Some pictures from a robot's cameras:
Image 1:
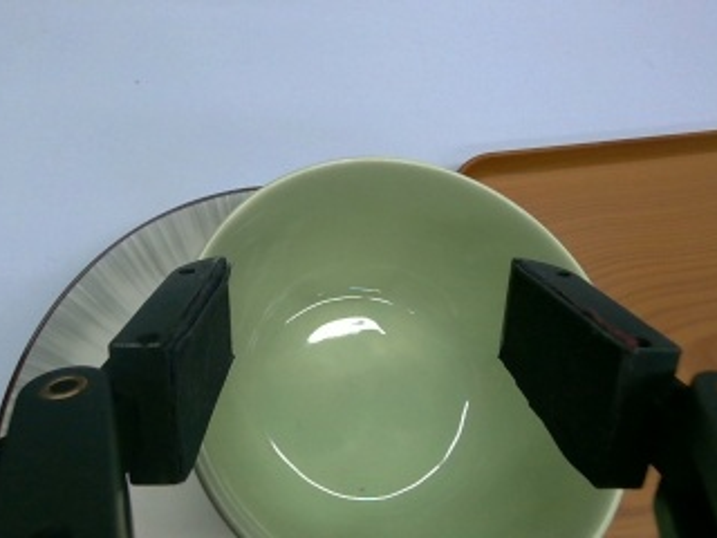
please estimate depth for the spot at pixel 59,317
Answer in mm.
148
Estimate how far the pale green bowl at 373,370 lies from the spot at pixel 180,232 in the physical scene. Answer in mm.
89
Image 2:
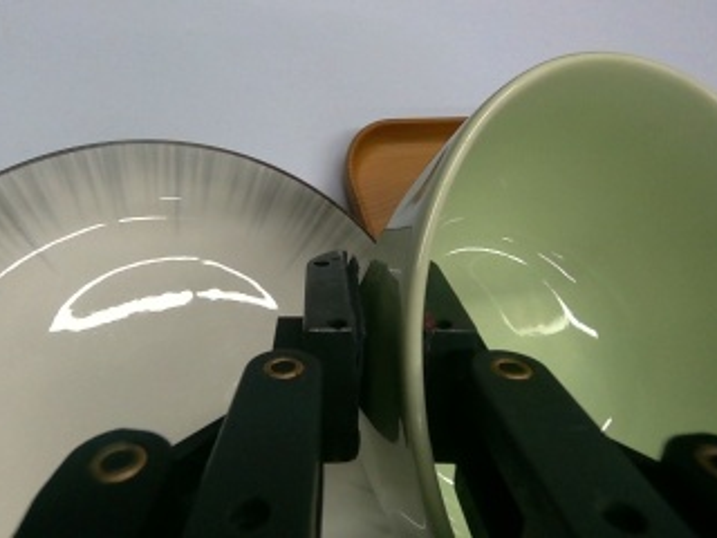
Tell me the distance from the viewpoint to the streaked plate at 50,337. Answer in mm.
152
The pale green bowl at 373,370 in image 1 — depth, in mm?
184
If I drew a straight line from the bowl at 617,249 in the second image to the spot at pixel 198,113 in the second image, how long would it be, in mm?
172
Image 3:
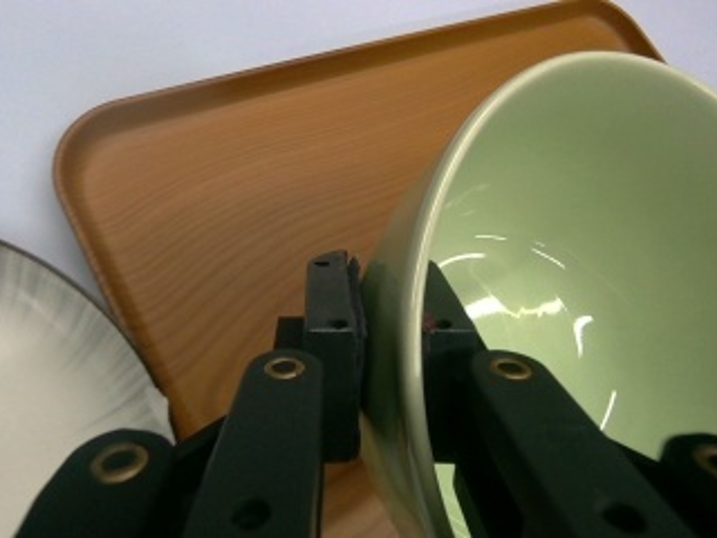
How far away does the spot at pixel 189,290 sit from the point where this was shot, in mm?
179
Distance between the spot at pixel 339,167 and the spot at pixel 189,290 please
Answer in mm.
90
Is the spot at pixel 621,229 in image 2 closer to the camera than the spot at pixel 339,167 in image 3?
yes
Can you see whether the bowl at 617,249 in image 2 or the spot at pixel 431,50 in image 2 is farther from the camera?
spot at pixel 431,50 in image 2
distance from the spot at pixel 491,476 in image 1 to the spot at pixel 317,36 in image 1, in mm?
236
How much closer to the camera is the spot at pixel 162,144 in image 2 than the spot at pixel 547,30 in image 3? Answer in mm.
162
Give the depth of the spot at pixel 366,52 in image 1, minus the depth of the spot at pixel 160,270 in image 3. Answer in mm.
98
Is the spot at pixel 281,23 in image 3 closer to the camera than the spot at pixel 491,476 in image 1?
no
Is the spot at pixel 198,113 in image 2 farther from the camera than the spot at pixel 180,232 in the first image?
yes
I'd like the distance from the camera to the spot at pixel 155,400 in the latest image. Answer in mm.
148
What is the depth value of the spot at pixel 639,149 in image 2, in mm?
112
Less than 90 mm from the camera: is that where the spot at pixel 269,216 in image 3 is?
no
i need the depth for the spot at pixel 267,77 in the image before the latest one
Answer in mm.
233
